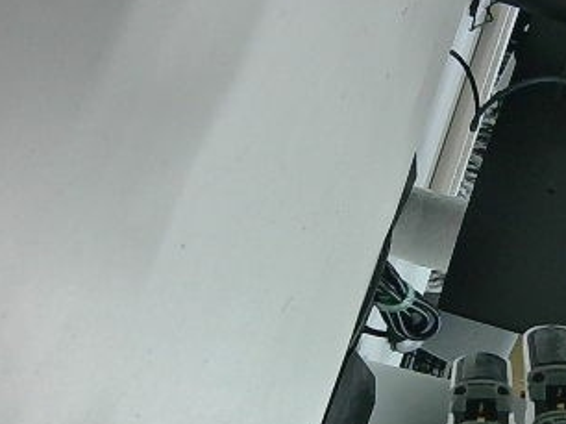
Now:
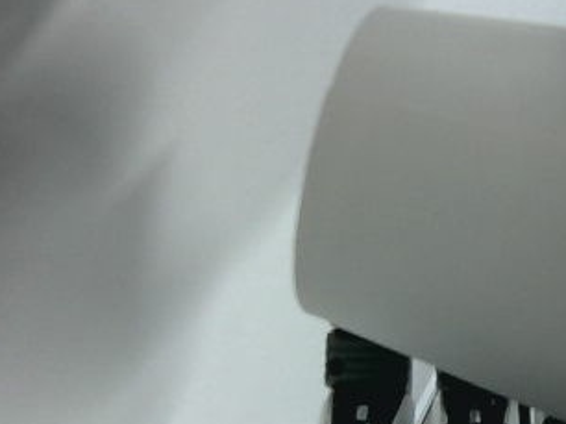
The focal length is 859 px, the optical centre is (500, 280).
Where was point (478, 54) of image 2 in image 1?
out of view
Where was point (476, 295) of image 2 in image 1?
out of view
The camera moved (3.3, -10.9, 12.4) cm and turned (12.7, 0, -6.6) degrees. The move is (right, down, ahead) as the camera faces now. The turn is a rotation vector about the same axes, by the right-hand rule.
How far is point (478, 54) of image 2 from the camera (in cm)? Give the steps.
In image 1: out of view, so can't triangulate
Depth by eye ≈ 10.9 cm
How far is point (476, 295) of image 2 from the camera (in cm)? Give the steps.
In image 1: out of view, so can't triangulate
Depth by eye ≈ 10.6 cm
